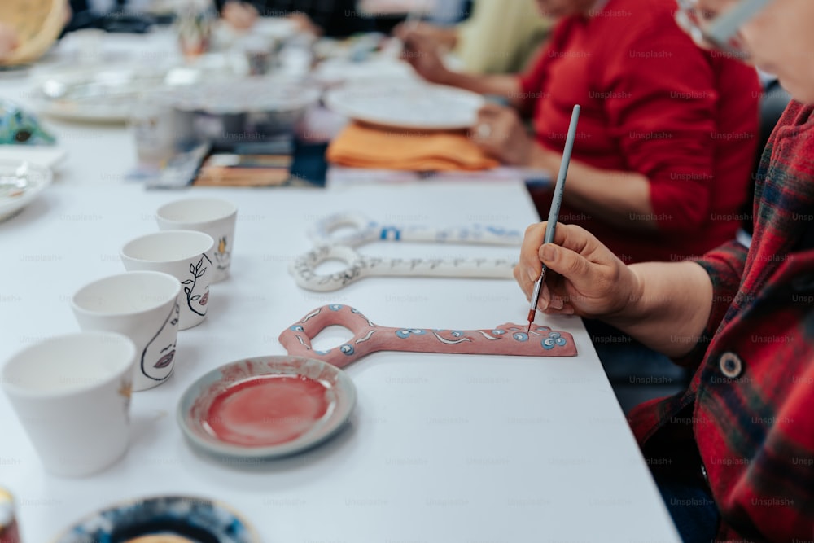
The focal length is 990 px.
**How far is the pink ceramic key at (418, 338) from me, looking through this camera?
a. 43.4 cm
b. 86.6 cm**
b.

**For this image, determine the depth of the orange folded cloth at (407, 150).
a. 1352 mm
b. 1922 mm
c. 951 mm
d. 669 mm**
a.

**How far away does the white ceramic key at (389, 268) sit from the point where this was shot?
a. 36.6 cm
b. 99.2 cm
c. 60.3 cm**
b.

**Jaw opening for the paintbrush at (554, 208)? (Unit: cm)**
0.6 cm

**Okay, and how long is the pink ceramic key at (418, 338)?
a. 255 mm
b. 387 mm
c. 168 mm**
a.

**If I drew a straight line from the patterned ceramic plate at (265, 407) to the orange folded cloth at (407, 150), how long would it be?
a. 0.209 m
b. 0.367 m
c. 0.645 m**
c.

